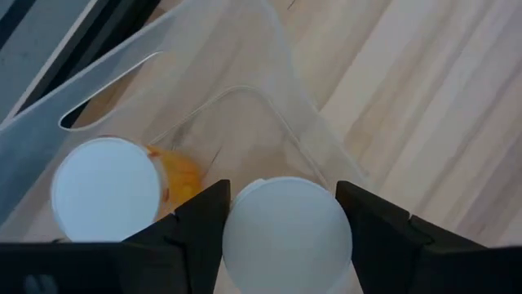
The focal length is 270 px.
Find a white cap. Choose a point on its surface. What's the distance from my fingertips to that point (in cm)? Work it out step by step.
Where the fingertips would meet: pixel (287, 195), depth ≈ 11.0 cm
White cap: pixel (106, 188), depth ≈ 9.9 cm
Forward = object depth - fingertip depth = 9.9 - 11.0 = -1.1 cm
Right of the fingertips ≈ -6.9 cm
Down from the fingertips ≈ -0.4 cm
Total distance = √(forward² + right² + down²) = √((-1.1)² + (-6.9)² + (-0.4)²) = 7.0 cm
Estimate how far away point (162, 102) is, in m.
0.173
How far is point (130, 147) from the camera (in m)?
0.100
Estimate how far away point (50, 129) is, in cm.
17.2
